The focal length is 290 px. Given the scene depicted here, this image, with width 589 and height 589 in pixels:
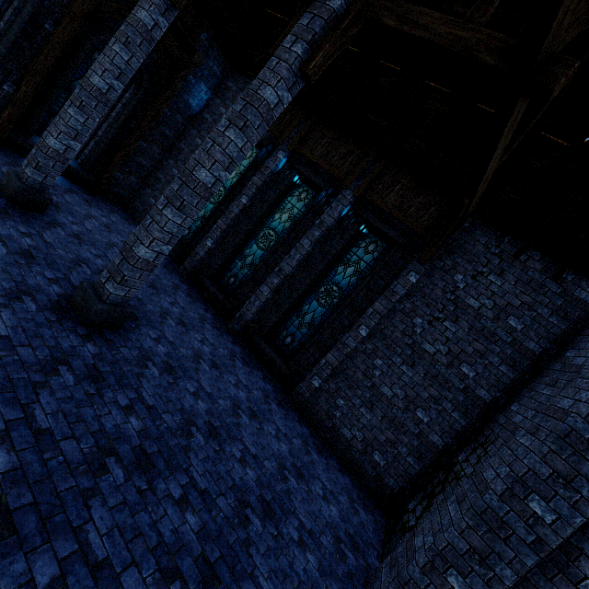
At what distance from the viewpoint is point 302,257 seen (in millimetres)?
9125

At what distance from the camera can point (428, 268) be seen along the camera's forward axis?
7.80 meters

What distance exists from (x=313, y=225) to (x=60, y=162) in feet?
21.1

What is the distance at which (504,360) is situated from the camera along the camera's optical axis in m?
6.90

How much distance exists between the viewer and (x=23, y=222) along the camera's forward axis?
247 inches

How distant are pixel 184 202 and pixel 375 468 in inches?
297

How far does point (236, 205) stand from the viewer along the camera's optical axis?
33.8ft

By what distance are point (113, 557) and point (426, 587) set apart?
404cm

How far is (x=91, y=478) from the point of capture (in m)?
3.22

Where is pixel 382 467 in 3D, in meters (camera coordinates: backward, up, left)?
(-7.40, -4.34, -2.21)

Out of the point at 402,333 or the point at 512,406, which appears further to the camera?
the point at 402,333

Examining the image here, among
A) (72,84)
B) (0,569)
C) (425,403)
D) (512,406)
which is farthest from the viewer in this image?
(72,84)

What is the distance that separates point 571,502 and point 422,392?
370 centimetres

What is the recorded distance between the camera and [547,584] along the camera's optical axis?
12.6ft

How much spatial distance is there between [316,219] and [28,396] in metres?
7.96

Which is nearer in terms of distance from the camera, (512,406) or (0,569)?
(0,569)

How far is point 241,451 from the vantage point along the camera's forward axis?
530 centimetres

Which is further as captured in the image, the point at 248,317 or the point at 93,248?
the point at 248,317

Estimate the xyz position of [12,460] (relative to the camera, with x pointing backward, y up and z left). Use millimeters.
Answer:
(-2855, -1611, 2735)

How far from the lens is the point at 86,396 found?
13.1ft

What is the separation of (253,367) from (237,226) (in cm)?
497

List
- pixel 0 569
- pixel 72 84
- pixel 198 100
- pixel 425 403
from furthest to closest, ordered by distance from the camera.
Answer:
pixel 198 100 > pixel 72 84 > pixel 425 403 > pixel 0 569

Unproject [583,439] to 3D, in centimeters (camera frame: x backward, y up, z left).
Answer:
(-375, -184, -367)
